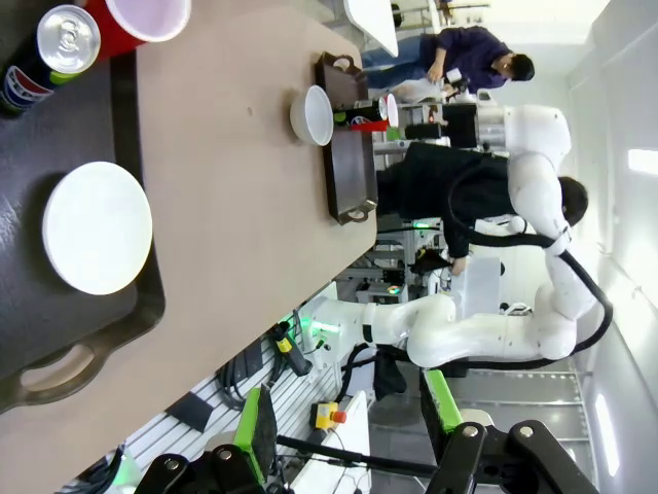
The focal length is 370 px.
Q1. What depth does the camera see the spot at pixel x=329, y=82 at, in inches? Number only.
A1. 31.3

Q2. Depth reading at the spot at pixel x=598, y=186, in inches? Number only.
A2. 131.3

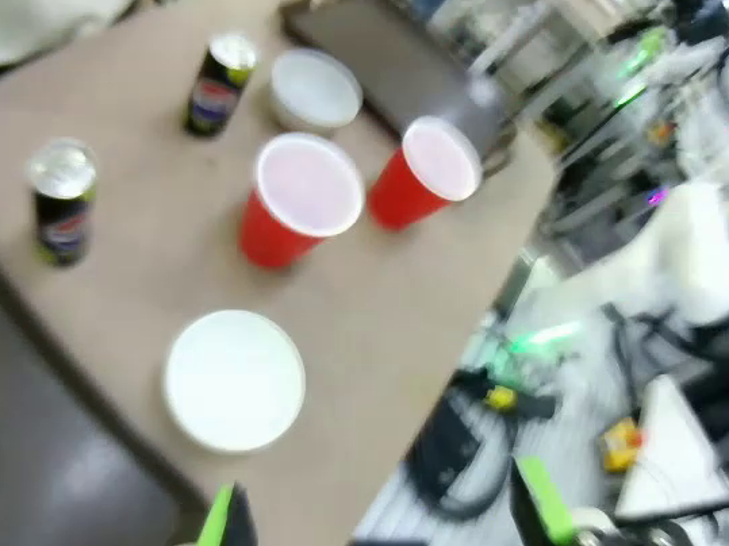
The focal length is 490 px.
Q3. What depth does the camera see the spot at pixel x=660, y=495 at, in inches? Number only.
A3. 32.2

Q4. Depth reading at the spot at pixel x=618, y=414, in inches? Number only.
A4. 37.3

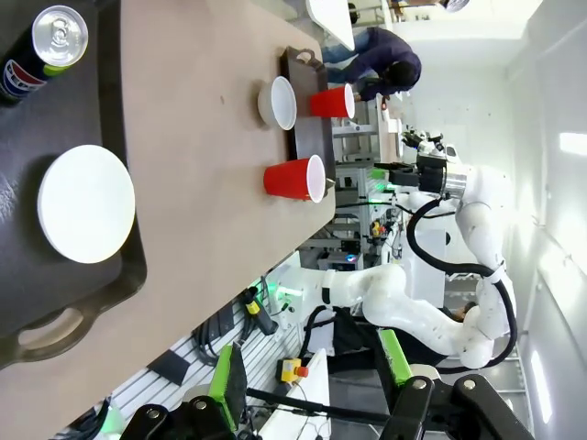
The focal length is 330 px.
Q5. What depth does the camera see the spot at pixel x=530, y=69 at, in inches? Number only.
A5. 122.0

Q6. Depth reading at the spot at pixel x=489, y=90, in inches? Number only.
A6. 147.9

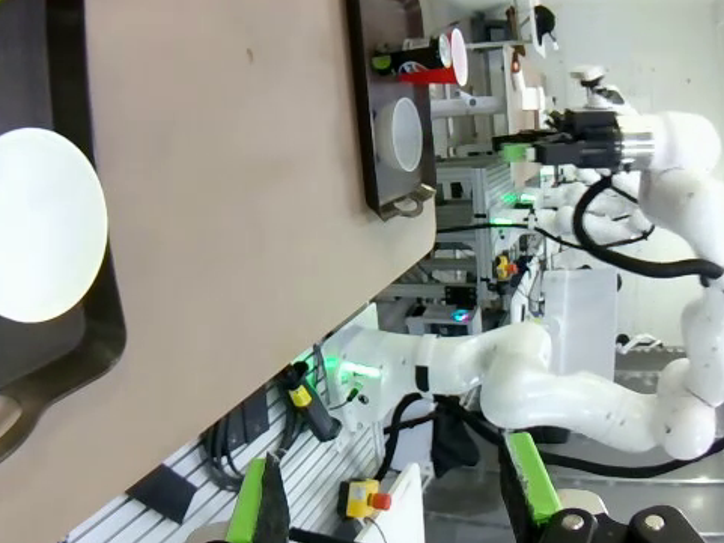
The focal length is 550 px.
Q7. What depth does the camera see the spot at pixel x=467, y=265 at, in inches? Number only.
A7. 113.0

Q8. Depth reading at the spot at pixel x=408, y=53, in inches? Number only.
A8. 31.6

